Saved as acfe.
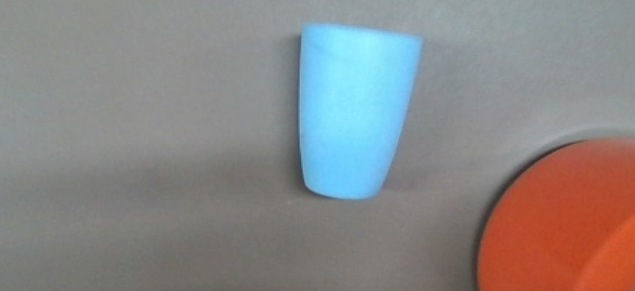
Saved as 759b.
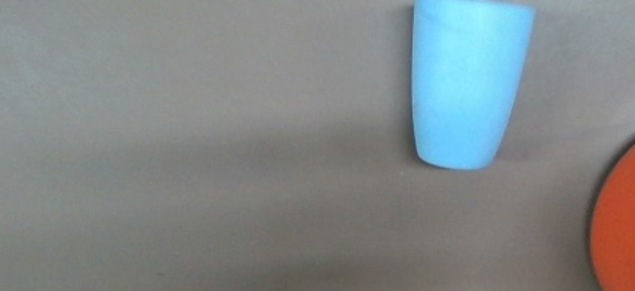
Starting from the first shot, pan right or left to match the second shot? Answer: left
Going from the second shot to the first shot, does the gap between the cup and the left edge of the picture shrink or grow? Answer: shrink
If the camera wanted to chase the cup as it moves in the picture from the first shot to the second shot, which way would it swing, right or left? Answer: right
